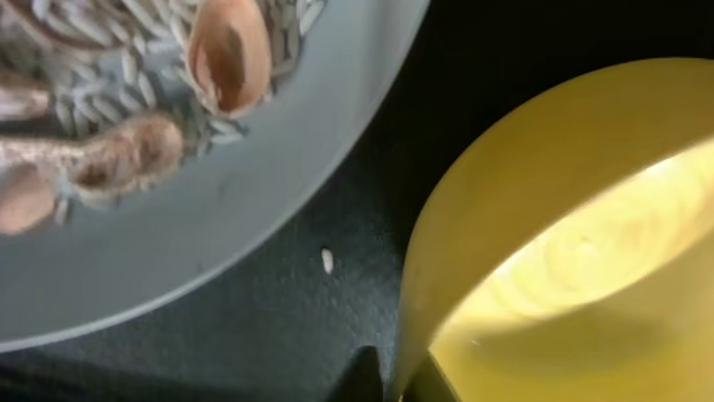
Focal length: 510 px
Query: the depth at the point at (x=5, y=195)?
Result: about 10.3 centimetres
Query: For this image, determine the depth of the point at (x=38, y=239).
Result: about 10.9 centimetres
Query: Less than 3.6 centimetres between the lens and the point at (x=394, y=38)?
Result: no
Query: In this picture, how far from the camera is the point at (x=347, y=77)?
Result: about 8.5 centimetres
Query: the camera and the point at (x=201, y=40) less than 3.8 centimetres apart?
Result: no
Query: Please report the distance between the lens and the point at (x=350, y=393).
Result: about 7.4 centimetres
